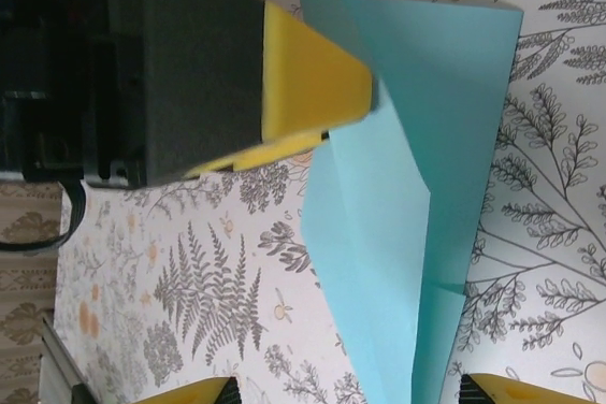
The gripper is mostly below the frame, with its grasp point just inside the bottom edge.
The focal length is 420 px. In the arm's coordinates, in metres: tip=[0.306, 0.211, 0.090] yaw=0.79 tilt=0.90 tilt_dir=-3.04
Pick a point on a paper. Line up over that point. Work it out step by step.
Paper: at (393, 272)
Going straight down, the gripper lands at: (502, 345)
Error right in the image ≈ -0.023 m
Error up in the image ≈ 0.027 m
Image right, in the arm's axes = (cos(yaw), sin(yaw)) = (cos(0.79), sin(0.79)) = (0.704, 0.710)
Image up, in the arm's axes = (-sin(yaw), cos(yaw)) = (-0.710, 0.704)
Move = error right × image right + error up × image up = -0.023 × (0.704, 0.710) + 0.027 × (-0.710, 0.704) = (-0.035, 0.003) m
New position = tip + move = (0.306, 0.211) + (-0.035, 0.003) = (0.271, 0.214) m
Distance to move = √((-0.035)² + 0.003²) = 0.035 m
Lined up before the move (within 0.02 m)? 0.035 ≥ 0.02, so no
